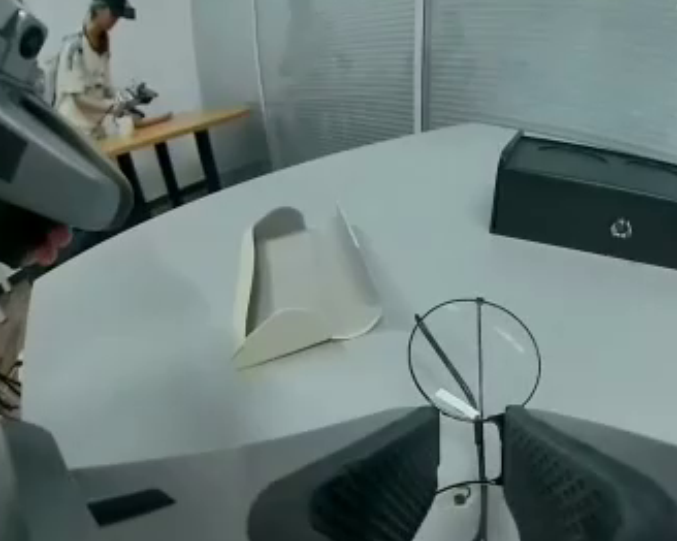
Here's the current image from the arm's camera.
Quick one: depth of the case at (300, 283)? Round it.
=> 27 cm
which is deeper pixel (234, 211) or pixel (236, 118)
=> pixel (236, 118)
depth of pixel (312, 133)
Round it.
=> 153 cm
